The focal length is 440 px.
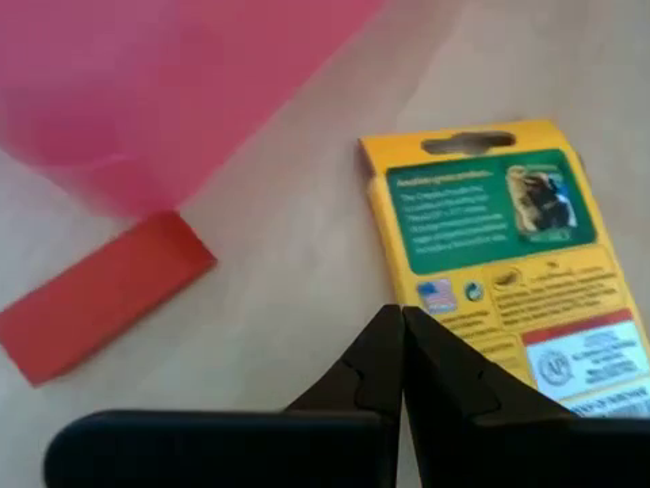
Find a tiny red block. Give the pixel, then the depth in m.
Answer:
(103,312), 0.112 m

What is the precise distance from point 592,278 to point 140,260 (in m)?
0.130

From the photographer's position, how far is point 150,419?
0.118ft

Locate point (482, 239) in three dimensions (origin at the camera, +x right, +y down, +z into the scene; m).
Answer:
(0.047, -0.001, 0.126)

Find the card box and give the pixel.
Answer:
(503, 258)

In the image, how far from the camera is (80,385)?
0.368ft

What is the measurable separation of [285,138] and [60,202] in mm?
66

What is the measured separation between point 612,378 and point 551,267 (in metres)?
0.035

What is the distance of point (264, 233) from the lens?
13.1cm

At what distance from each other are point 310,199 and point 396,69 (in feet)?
0.199

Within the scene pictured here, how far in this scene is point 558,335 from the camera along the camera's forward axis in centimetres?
12.0

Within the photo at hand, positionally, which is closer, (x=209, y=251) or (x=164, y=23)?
(x=209, y=251)

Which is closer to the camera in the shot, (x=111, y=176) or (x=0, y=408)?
(x=0, y=408)

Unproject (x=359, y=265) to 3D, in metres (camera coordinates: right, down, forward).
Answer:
(0.011, 0.006, 0.131)

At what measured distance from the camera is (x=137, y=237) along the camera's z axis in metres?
0.119

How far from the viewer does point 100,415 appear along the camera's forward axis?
0.120ft

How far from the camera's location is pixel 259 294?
0.125 m

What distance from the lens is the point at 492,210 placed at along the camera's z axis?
0.130 metres

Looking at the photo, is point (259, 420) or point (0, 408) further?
point (0, 408)
